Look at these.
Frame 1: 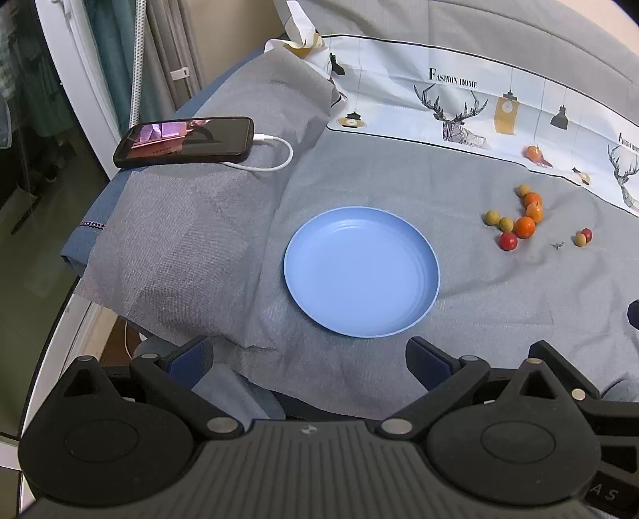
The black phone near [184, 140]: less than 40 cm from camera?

yes

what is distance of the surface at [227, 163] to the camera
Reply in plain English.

The distance from the camera to the surface at [227, 163] comes out to 28.5 cm.

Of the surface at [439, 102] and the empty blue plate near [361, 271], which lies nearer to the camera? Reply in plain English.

When the surface at [439, 102] and the empty blue plate near [361, 271] are compared by distance to the camera, the closer is the empty blue plate near [361, 271].

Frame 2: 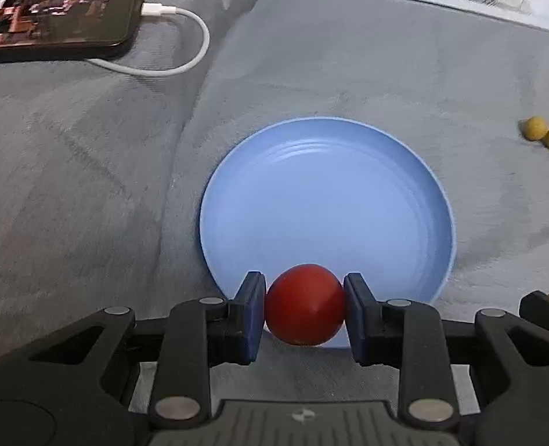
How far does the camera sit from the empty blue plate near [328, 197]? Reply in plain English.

By my estimate, the empty blue plate near [328, 197] is 35.1 cm from the camera.

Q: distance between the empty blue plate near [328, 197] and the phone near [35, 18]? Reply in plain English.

The estimated distance from the phone near [35, 18] to the empty blue plate near [328, 197] is 25.8 cm.

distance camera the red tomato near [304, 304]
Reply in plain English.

The range from the camera to the red tomato near [304, 304] is 13.5 cm.

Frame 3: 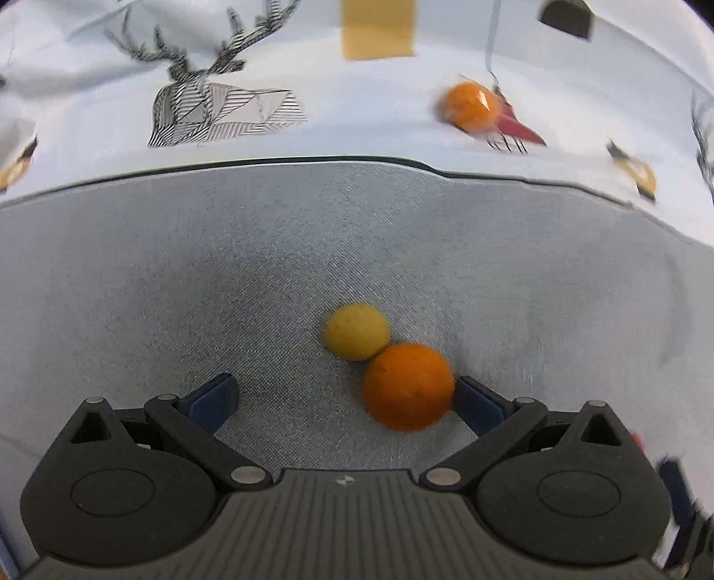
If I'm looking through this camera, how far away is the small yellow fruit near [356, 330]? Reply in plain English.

From the viewpoint of this photo, the small yellow fruit near [356, 330] is 13.6 cm away.

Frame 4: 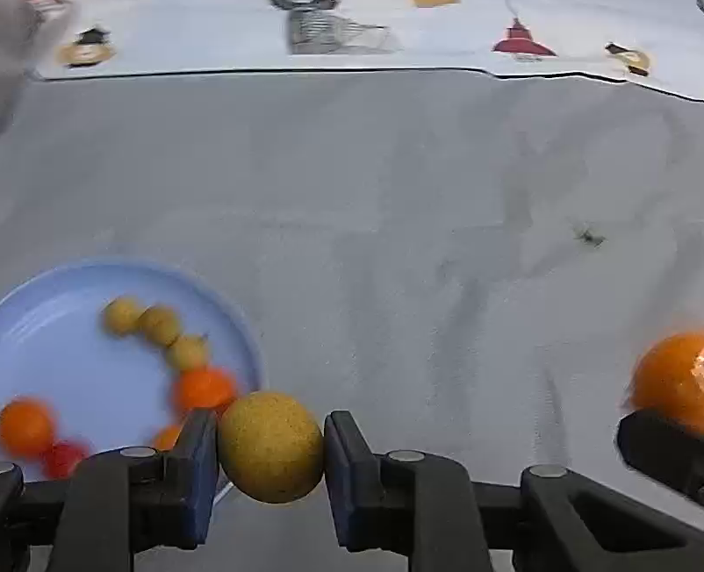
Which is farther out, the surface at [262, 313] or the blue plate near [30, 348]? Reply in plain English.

Measured from the camera, the farther of the surface at [262, 313] and the blue plate near [30, 348] is the surface at [262, 313].

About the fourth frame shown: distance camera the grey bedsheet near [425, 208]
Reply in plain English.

The range from the camera to the grey bedsheet near [425, 208] is 52.2 cm.

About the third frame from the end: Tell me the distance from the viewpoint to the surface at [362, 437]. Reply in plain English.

Relative to the camera, the surface at [362, 437] sits at a depth of 5.7 cm.

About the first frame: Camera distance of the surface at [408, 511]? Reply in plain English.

By my estimate, the surface at [408, 511] is 3.5 cm from the camera.

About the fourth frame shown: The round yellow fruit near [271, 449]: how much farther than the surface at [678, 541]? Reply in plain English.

How much farther the round yellow fruit near [271, 449] is than the surface at [678, 541] from the camera: 4.8 cm.

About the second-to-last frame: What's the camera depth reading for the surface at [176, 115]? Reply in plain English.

The z-distance from the camera to the surface at [176, 115] is 19.9 cm.

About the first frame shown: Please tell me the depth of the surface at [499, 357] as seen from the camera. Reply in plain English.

Measured from the camera, the surface at [499, 357] is 30.6 cm away.

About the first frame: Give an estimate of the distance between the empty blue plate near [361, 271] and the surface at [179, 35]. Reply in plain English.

The estimated distance from the surface at [179, 35] to the empty blue plate near [361, 271] is 89.8 cm.

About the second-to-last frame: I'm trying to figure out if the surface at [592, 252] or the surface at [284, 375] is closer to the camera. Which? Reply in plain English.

Weighing the surface at [592, 252] against the surface at [284, 375] for camera distance, the nearer is the surface at [284, 375].

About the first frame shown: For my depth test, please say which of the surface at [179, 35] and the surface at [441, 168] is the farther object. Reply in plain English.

Of the surface at [179, 35] and the surface at [441, 168], the camera is farther from the surface at [179, 35].

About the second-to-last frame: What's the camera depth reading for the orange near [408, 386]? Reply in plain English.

The distance from the camera to the orange near [408, 386] is 12.2 cm.

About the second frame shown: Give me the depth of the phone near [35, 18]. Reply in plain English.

The range from the camera to the phone near [35, 18] is 21.8 cm.

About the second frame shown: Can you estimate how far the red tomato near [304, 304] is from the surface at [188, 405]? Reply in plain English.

The vector from the surface at [188, 405] to the red tomato near [304, 304] has a length of 7.4 cm.

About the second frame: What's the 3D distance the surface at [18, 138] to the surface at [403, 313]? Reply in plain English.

A string stretched from the surface at [18, 138] to the surface at [403, 313] would measure 18.8 cm.

